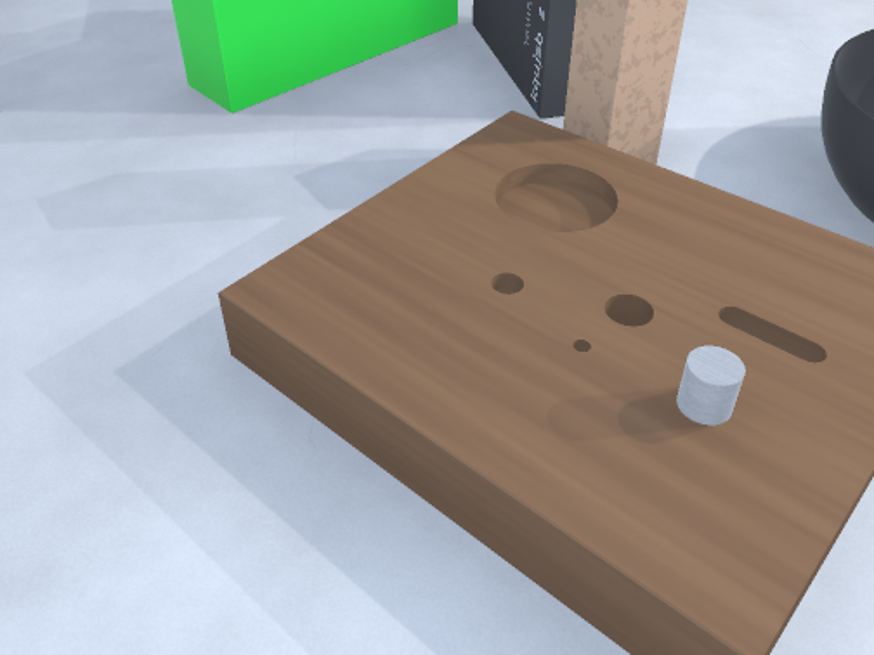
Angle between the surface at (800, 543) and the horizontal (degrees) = 0
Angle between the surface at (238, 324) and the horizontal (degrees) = 90
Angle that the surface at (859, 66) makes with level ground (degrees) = 83
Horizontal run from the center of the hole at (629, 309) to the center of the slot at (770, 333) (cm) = 3.7
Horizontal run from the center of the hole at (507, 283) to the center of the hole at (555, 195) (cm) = 5.0
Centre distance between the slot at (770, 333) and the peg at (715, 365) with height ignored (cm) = 3.5
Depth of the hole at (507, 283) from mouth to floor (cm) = 0.6
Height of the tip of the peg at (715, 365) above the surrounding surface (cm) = 1.4
